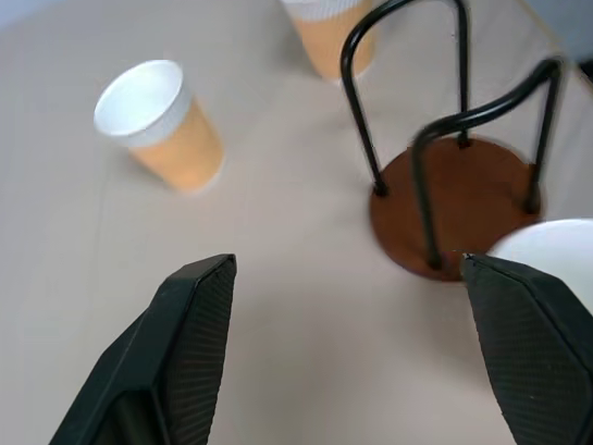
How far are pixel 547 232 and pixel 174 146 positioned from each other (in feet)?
0.83

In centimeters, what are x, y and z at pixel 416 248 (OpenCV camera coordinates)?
(7.3, 1.6, 26.1)

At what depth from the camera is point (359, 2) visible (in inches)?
12.29

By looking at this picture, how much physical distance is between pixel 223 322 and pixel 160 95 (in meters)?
0.28

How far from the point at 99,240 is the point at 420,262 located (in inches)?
10.59

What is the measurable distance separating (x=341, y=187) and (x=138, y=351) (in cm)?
25.7

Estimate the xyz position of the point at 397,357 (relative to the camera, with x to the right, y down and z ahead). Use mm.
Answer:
(57, 76, 238)

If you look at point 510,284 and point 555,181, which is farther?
point 555,181

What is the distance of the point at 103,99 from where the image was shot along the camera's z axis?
328 mm

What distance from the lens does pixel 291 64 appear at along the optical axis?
1.298 ft

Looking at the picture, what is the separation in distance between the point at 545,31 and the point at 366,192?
7.49 inches

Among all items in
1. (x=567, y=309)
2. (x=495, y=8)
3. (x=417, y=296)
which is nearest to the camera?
(x=567, y=309)

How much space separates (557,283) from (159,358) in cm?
6.8

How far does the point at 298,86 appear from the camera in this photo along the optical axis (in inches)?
14.93

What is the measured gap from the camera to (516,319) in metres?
0.08

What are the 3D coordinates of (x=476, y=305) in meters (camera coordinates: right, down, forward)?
(0.042, 0.019, 0.098)

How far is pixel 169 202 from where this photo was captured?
36.4cm

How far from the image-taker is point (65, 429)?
5.8 centimetres

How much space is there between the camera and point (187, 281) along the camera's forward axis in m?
0.08

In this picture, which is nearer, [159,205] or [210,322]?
[210,322]

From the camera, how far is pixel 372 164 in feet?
0.87

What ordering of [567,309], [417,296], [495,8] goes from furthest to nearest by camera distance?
[495,8] → [417,296] → [567,309]

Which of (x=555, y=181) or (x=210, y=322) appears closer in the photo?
(x=210, y=322)
